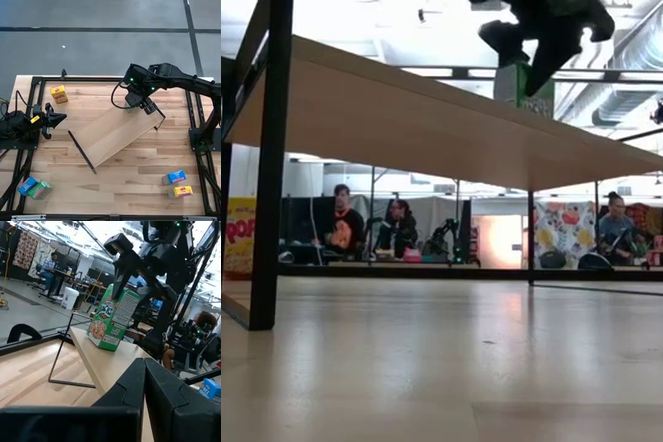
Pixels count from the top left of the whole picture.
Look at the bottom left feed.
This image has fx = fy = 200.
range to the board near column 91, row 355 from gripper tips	25 centimetres
